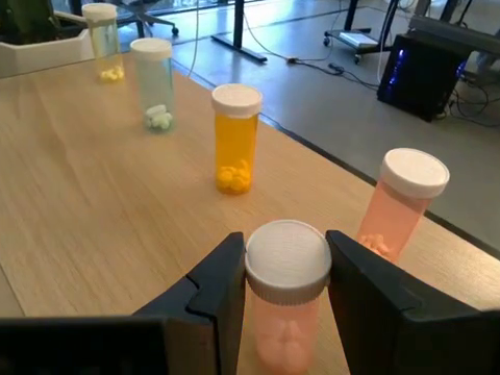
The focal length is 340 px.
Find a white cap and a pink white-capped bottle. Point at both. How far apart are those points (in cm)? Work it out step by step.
White cap: pixel (286, 258), depth ≈ 9.6 cm
Pink white-capped bottle: pixel (414, 177), depth ≈ 13.3 cm
Gap across the image ≈ 5.9 cm
Depth gap = 13.3 - 9.6 = 3.7 cm
Total distance = √(gap across the image² + depth gap²) = √(5.9² + 3.7²) = 7.0 cm
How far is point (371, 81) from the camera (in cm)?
290.5
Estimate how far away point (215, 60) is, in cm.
298.0
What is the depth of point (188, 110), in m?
0.285
